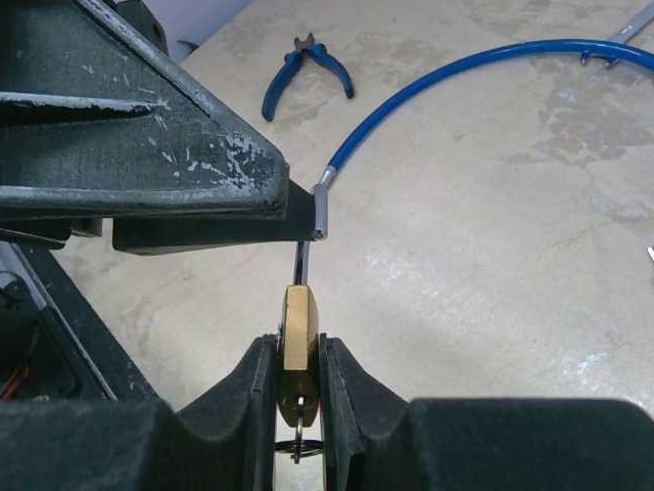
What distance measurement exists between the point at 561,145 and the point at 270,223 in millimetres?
356

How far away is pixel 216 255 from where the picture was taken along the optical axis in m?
0.451

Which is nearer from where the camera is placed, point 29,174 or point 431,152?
point 29,174

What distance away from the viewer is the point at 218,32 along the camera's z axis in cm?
71.1

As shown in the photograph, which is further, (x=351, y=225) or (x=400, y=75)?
(x=400, y=75)

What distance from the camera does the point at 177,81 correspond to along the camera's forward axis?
0.099 m

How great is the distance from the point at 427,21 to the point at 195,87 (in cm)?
54.6

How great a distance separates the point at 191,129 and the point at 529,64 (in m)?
0.472

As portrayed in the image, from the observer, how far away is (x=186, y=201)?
0.096 meters

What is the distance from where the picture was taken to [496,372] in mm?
317

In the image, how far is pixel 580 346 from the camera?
0.311 metres

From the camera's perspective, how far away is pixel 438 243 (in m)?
0.386

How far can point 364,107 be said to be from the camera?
50.9 cm

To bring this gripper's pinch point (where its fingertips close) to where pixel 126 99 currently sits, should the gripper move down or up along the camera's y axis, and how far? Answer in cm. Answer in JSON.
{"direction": "up", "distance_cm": 6.2}

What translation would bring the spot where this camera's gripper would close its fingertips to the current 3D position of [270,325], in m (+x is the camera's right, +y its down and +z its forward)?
(-0.041, 0.043, 0.241)

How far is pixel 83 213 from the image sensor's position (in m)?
0.096

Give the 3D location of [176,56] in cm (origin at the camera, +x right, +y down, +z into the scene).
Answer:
(-24.8, -30.9, 71.7)

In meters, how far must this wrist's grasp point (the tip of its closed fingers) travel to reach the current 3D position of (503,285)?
0.250

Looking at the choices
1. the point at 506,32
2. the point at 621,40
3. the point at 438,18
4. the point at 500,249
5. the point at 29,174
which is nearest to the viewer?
the point at 29,174

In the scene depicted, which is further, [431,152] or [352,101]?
[352,101]

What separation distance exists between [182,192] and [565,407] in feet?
0.273

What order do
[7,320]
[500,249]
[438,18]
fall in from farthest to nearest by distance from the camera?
1. [438,18]
2. [7,320]
3. [500,249]

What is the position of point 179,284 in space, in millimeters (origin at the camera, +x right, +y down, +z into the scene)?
(-151, 40, 444)

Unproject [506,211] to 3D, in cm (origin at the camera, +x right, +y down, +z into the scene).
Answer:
(15.3, -2.9, 38.6)

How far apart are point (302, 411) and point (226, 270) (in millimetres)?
324

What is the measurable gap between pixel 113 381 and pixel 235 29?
55.8 centimetres

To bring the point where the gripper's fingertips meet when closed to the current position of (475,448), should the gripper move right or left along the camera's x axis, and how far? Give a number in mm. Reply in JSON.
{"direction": "right", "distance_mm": 20}
